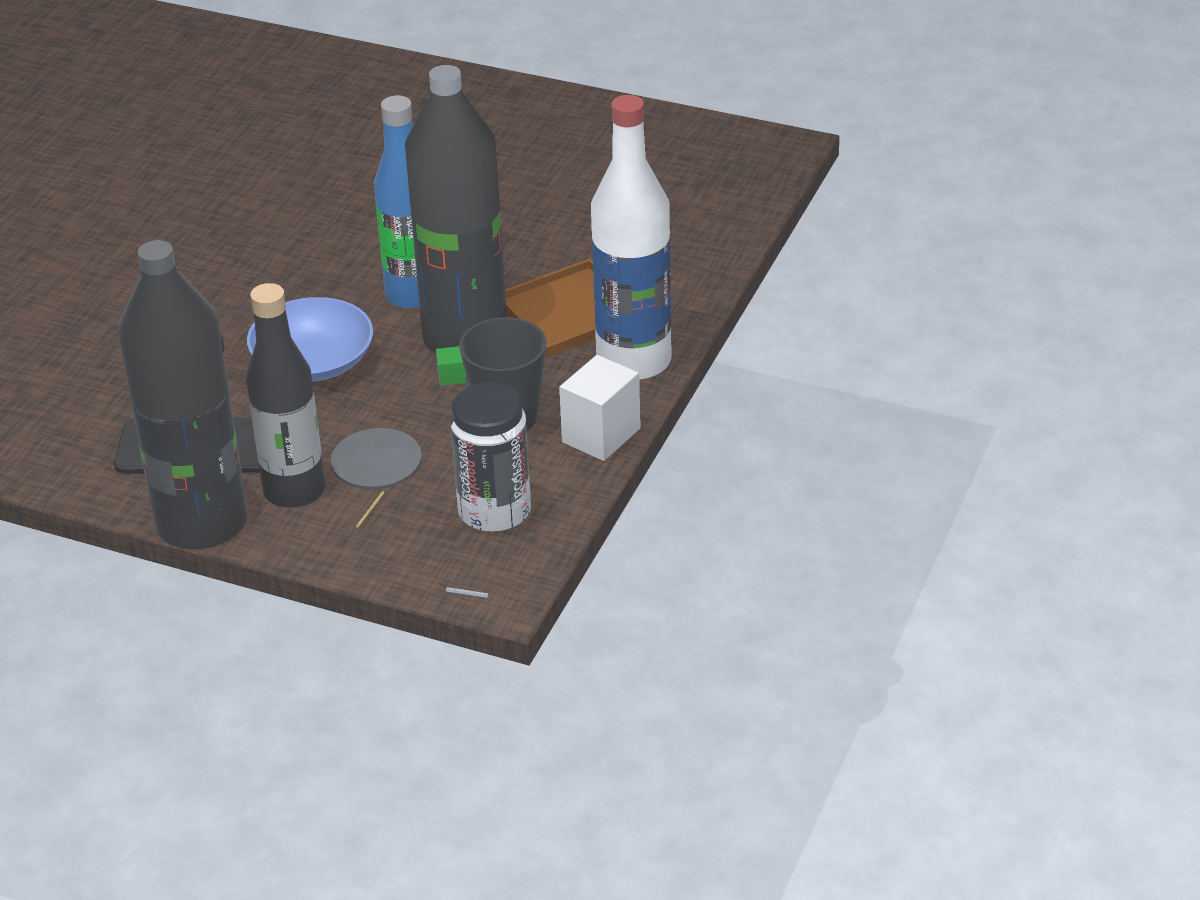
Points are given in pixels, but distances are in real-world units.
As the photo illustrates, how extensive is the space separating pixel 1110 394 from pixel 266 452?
60.62 inches

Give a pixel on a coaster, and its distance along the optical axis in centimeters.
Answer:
(376, 458), 247.8 centimeters

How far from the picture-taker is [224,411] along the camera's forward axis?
2.321 meters

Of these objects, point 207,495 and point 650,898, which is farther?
point 650,898

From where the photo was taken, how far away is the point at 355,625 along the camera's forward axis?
323.7cm

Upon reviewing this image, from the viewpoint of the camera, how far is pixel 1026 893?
2875mm

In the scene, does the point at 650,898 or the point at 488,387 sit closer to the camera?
the point at 488,387

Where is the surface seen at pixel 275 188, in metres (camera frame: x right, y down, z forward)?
(-0.360, -0.290, 2.845)

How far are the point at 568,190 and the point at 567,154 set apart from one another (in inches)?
2.82

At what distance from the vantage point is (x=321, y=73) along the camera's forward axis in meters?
3.027

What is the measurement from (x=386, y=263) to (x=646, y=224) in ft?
1.084

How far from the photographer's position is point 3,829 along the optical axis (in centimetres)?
299.1

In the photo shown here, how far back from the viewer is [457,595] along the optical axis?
233.3cm

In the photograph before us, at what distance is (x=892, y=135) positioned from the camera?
405.8cm

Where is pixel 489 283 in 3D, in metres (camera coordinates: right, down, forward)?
(-0.110, -0.166, 2.553)

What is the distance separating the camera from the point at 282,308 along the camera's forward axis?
90.89 inches

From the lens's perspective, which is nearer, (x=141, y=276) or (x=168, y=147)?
(x=141, y=276)

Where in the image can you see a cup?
(507,358)

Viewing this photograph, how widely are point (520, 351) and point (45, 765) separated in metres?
0.935
